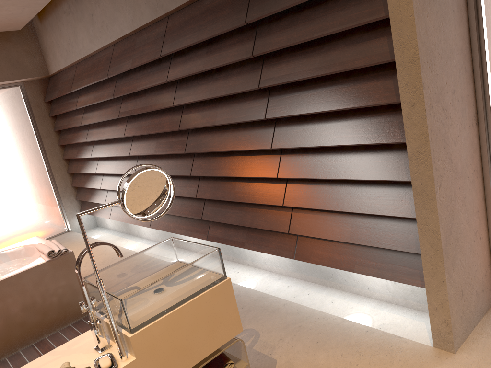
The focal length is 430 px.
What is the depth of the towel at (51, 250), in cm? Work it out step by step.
Edge pixels: (41, 256), (64, 246)
True size ≈ 18.1 cm
Size in pixels = √((64 − 41)² + (256 − 246)²) = 25 px
Depth = focal length × true size ÷ size in pixels = 430 × 18.1 ÷ 25 = 311.3 cm
